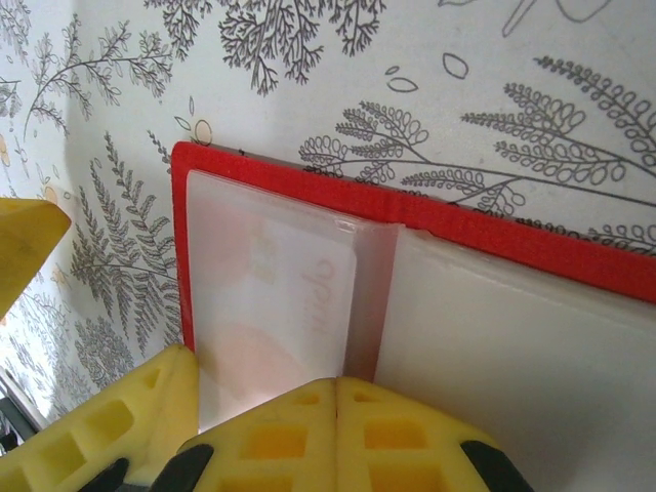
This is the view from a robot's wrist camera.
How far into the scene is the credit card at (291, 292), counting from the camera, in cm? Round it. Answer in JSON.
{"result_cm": 10}
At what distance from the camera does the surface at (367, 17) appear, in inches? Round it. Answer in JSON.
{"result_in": 3}
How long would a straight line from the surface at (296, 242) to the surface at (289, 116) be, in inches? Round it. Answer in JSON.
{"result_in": 1}
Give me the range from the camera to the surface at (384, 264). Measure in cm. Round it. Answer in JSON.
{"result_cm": 8}
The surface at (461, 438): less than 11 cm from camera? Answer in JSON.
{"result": true}
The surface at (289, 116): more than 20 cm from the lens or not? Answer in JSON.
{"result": false}
